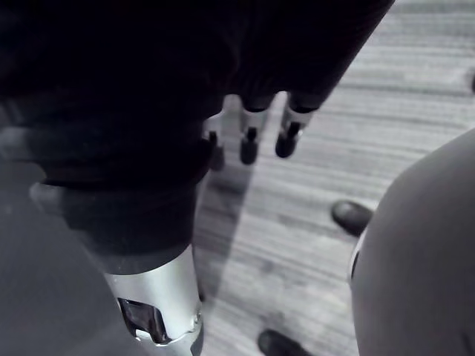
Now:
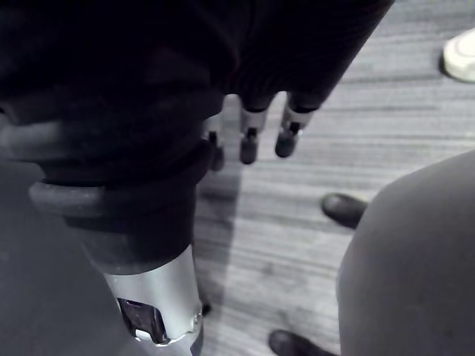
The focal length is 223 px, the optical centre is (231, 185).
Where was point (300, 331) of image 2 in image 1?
[292, 334]
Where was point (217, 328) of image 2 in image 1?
[208, 320]
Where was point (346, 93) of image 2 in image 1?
[372, 100]
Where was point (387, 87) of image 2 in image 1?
[417, 98]
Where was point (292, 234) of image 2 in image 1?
[297, 236]
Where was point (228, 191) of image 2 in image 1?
[238, 184]
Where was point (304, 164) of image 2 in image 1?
[319, 167]
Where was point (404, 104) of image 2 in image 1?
[431, 119]
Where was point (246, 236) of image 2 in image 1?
[250, 232]
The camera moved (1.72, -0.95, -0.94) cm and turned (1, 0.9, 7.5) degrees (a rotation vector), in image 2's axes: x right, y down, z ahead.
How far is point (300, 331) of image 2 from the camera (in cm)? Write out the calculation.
In image 1: (292, 334)
Lens distortion: small
With the camera's turn undone = (292, 334) rotated by (-1, -0.9, -7.5) degrees = (308, 330)
Disparity in x = 308 - 300 = 8 px, too small to triangulate
Estimated depth ≈ 52.7 cm
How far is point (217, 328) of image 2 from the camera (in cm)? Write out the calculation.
In image 1: (208, 320)
Lens distortion: small
With the camera's turn undone = (208, 320) rotated by (-1, -0.9, -7.5) degrees = (222, 328)
Disparity in x = 222 - 217 = 5 px, too small to triangulate
Estimated depth ≈ 60.2 cm
